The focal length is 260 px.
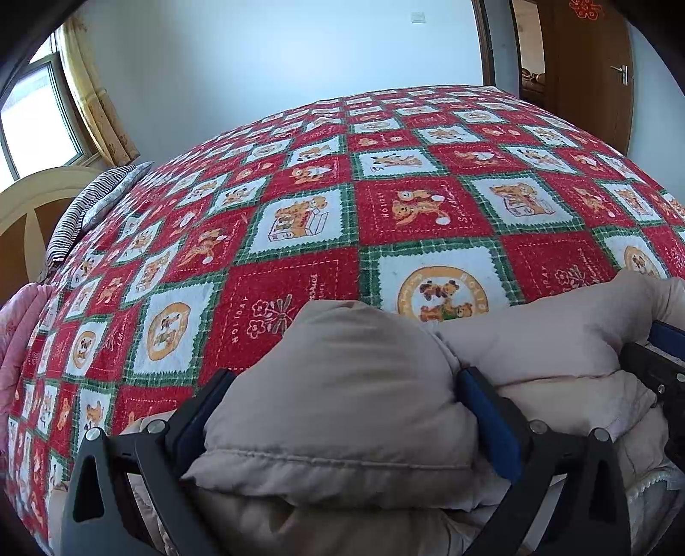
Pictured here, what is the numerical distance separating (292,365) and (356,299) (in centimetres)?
7.5

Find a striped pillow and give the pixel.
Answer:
(86, 205)

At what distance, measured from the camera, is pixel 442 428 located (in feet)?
0.214

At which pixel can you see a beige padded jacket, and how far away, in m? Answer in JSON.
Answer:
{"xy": [343, 406], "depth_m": 0.063}

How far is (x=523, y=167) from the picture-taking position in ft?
0.690

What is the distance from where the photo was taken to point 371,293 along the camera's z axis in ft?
0.473

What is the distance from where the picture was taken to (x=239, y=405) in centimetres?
6.8

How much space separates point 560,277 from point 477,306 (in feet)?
0.218

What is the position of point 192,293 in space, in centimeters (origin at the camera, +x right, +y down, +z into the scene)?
(-12.0, -0.1, 18.2)

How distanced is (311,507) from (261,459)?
1.8cm

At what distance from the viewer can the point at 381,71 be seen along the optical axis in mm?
1272

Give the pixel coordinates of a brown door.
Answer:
[587, 64]

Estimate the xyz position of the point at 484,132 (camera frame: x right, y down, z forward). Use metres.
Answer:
(0.203, -0.237, 0.292)

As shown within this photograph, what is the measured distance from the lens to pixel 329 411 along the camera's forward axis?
0.062 metres

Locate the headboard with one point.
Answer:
(39, 201)

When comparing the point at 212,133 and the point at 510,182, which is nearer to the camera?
the point at 510,182

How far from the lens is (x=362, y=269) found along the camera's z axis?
0.157 m

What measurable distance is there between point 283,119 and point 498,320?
2.591ft

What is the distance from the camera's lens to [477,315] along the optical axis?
111 millimetres

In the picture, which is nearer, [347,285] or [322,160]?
[347,285]

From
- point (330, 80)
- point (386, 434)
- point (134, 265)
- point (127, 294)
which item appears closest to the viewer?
point (386, 434)
